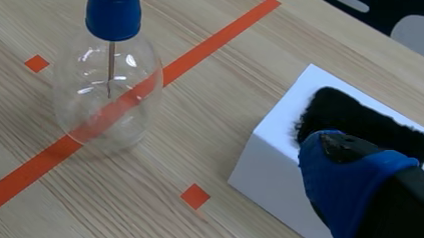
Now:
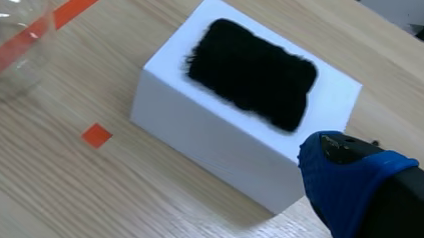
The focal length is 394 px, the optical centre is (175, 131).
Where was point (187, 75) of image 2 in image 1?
[296, 141]
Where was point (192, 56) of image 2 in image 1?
[301, 123]
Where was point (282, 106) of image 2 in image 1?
hidden
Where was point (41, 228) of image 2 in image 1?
out of view
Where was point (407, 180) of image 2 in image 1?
on the gripper
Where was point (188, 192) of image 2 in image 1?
out of view
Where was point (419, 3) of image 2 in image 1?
out of view
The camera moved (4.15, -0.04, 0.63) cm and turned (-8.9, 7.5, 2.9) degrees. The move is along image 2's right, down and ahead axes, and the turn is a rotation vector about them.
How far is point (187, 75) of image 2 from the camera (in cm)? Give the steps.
Match in image 1: (296, 141)
Lens distortion: small
With the camera's turn undone = (296, 141) rotated by (8.9, -7.5, -2.9) degrees = (241, 75)
Disparity in x = 241 - 187 = 54 px
Pixels from centre = 241 - 175 = 66 px
Depth = (focal length * move right - pixels from centre * move ahead) / disparity = (394 * 4.15 - 66 * 0.63) / 54 = (1635.1 - 41.58) / 54 = 1593.52 / 54 = 29.5 cm
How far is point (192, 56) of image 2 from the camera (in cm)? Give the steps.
Match in image 1: (301, 123)
Lens distortion: small
With the camera's turn undone = (301, 123) rotated by (8.9, -7.5, -2.9) degrees = (246, 57)
Disparity in x = 246 - 192 = 54 px
Pixels from centre = 246 - 175 = 71 px
Depth = (focal length * move right - pixels from centre * move ahead) / disparity = (394 * 4.15 - 71 * 0.63) / 54 = (1635.1 - 44.73) / 54 = 1590.37 / 54 = 29.5 cm
